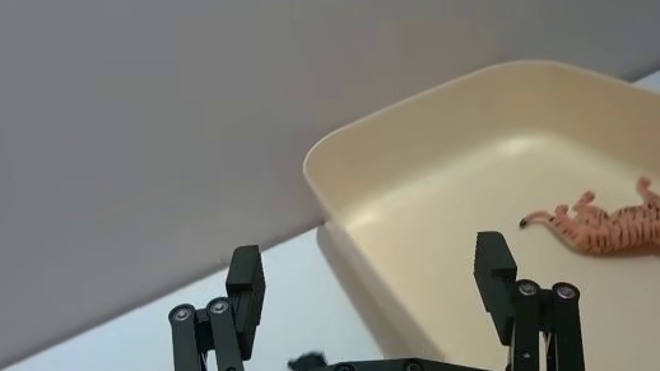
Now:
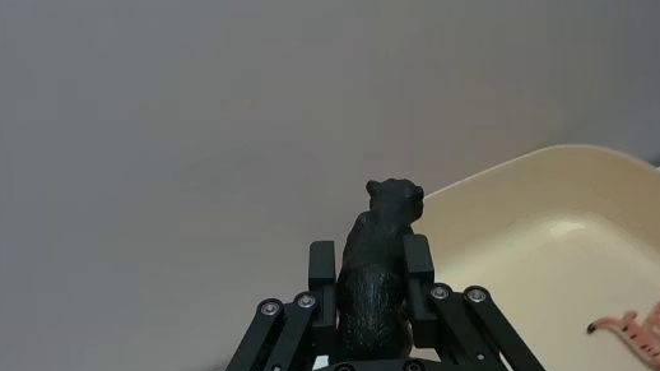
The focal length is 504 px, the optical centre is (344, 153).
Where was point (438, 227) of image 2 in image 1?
[383, 151]
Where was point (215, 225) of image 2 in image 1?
[162, 143]
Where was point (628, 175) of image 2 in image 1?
[565, 83]
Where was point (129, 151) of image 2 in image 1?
[73, 76]
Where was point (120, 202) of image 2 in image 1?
[73, 122]
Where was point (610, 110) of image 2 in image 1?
[555, 28]
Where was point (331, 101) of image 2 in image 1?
[251, 27]
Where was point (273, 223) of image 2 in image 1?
[216, 143]
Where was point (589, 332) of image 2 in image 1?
[521, 227]
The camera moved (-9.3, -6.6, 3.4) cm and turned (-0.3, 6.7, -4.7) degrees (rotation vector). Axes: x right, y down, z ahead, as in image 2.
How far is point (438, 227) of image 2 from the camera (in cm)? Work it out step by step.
Match in image 1: (383, 151)
Lens distortion: small
Without the rotation = (383, 151) rotated by (0.3, -6.7, 4.7) degrees = (324, 149)
Shift in x = 324 − 438 = -114 px
Pixels from centre = 324 − 344 = -20 px
Depth = (focal length × move right − pixels from centre × move ahead) / shift = (504 × (-9.3) − (-20) × 3.4) / (-114) = (-4687.2 − (-68)) / (-114) = -4619.2 / (-114) = 40.5 cm
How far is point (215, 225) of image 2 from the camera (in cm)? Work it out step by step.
Match in image 1: (162, 143)
Lens distortion: small
Without the rotation = (162, 143) rotated by (0.3, -6.7, 4.7) degrees = (94, 122)
Shift in x = 94 − 215 = -121 px
Pixels from centre = 94 − 344 = -250 px
Depth = (focal length × move right − pixels from centre × move ahead) / shift = (504 × (-9.3) − (-250) × 3.4) / (-121) = (-4687.2 − (-850)) / (-121) = -3837.2 / (-121) = 31.7 cm
